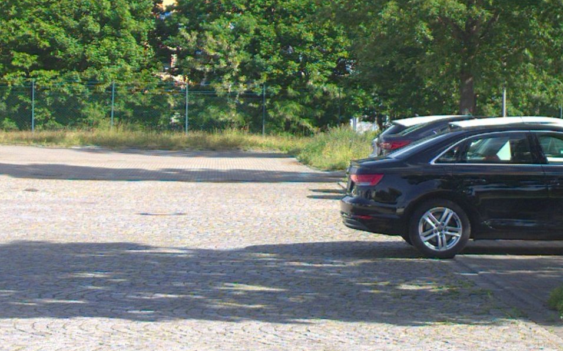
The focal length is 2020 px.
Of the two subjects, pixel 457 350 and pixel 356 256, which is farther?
pixel 356 256

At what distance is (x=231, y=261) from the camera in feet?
70.7

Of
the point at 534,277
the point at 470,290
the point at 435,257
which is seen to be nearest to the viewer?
the point at 470,290

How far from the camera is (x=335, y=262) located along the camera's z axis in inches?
834

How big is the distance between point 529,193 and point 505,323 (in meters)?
6.81

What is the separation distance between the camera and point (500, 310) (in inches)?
632

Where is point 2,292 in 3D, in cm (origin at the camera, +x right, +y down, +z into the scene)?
(-240, 100, 1732)

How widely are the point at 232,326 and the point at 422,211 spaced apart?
753 cm

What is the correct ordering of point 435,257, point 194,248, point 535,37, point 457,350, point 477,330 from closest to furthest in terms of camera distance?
point 457,350, point 477,330, point 435,257, point 194,248, point 535,37

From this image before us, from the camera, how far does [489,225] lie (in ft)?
71.9

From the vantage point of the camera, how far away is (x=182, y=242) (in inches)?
965

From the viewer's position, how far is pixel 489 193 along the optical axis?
21790mm

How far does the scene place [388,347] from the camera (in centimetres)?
1327

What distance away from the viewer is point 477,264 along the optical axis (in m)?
20.9

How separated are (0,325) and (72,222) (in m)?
13.7

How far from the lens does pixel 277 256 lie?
21779 mm

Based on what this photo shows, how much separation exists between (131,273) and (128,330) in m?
5.45

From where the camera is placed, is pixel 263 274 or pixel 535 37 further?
pixel 535 37

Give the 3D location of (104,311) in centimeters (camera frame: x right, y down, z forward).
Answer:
(-136, 104, 1554)

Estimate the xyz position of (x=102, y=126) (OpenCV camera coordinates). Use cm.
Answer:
(-672, -183, 7553)

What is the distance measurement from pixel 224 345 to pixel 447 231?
893 cm

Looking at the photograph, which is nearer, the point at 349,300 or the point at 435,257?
the point at 349,300

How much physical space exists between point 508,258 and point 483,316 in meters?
6.07
